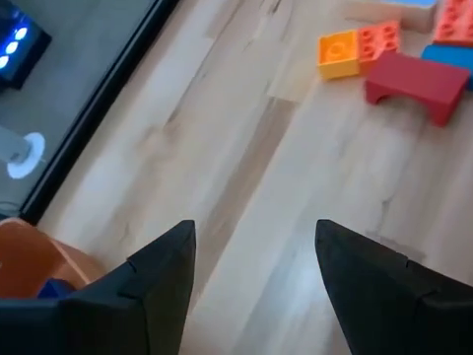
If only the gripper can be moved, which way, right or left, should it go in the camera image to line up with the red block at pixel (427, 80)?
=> right
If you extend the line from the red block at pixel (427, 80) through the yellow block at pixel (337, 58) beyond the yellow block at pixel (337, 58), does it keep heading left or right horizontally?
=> left
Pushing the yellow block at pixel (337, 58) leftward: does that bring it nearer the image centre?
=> yes
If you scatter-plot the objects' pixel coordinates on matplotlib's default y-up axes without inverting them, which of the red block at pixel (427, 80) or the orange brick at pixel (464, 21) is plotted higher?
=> the red block
